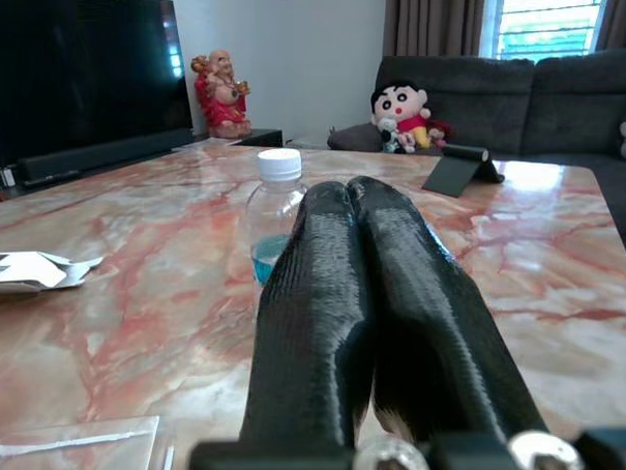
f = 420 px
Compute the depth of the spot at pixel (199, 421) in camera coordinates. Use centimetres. 24.4
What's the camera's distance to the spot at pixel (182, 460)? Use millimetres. 221
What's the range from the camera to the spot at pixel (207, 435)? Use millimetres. 235
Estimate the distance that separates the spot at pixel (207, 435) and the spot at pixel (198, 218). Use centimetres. 36.4
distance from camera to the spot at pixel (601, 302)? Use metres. 0.339
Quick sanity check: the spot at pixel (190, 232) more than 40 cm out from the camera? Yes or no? yes
